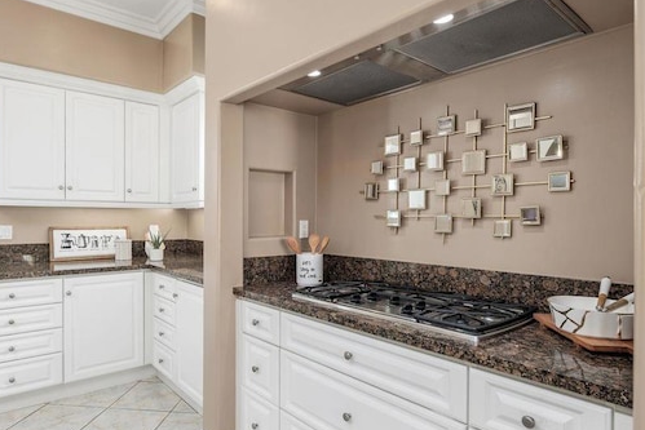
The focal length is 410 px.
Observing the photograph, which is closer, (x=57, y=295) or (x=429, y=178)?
(x=429, y=178)

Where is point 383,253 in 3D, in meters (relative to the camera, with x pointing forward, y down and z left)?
(2.18, 0.20, -0.32)

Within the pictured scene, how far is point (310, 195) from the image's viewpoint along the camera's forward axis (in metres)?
2.53

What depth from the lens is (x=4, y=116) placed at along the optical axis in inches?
111

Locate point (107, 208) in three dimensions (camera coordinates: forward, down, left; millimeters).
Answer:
(3491, -57, 1893)

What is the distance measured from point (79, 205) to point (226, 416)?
210cm

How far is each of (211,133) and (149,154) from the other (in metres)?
1.65

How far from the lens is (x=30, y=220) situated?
3178mm

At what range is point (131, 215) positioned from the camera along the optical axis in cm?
364

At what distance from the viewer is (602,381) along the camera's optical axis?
962mm

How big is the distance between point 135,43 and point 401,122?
259 cm

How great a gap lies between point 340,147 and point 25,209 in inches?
104

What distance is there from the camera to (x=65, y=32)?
3064mm

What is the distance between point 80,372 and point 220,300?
162cm

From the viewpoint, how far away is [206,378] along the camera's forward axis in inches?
86.2

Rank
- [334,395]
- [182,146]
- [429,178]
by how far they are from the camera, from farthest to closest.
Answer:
[182,146] > [429,178] > [334,395]

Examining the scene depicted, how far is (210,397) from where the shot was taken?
7.04ft

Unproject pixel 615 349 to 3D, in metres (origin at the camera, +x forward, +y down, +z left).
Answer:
(1.11, 0.35, -0.76)

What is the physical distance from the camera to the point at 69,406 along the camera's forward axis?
271 cm

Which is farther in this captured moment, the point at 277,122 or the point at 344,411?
the point at 277,122

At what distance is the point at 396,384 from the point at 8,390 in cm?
268

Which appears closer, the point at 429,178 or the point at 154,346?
the point at 429,178

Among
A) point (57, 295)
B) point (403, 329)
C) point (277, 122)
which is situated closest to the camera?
point (403, 329)
